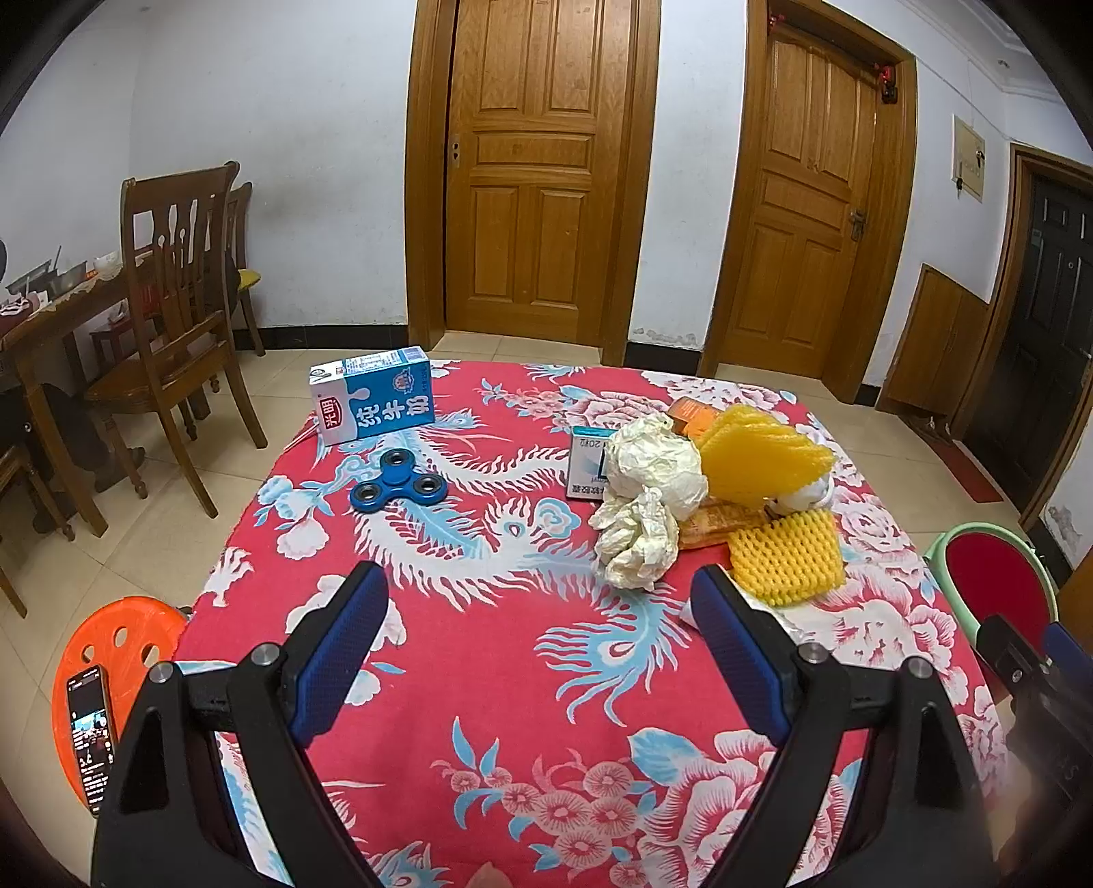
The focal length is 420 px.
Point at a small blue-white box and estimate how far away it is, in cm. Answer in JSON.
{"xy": [588, 472], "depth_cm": 29.4}
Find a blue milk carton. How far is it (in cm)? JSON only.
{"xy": [373, 404], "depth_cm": 34.3}
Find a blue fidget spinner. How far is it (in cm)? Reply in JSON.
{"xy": [400, 482], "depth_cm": 29.5}
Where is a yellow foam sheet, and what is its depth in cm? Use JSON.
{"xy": [759, 458], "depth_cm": 22.3}
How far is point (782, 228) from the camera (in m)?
1.56
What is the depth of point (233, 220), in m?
1.37
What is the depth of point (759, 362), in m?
1.98
